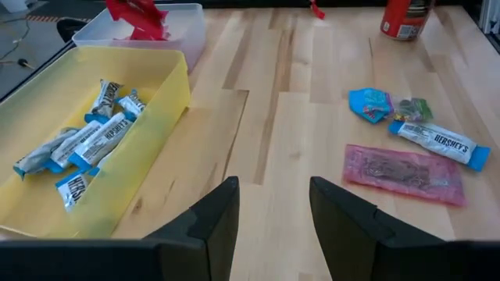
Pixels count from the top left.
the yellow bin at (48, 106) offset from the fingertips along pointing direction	245 millimeters
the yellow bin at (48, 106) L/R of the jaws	left
